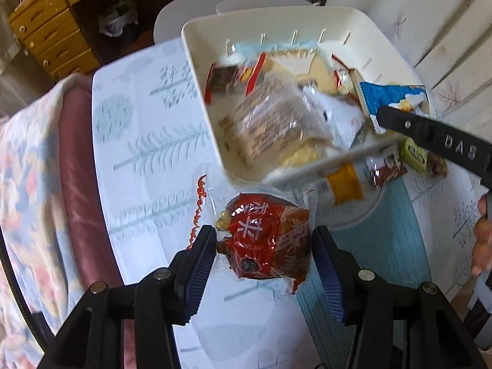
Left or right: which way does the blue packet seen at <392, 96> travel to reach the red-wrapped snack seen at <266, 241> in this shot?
Left.
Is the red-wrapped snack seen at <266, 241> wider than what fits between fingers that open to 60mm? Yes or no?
No.
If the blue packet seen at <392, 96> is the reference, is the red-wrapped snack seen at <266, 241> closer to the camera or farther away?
Closer.
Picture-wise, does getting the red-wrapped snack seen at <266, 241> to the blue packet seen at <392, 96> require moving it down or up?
Up.
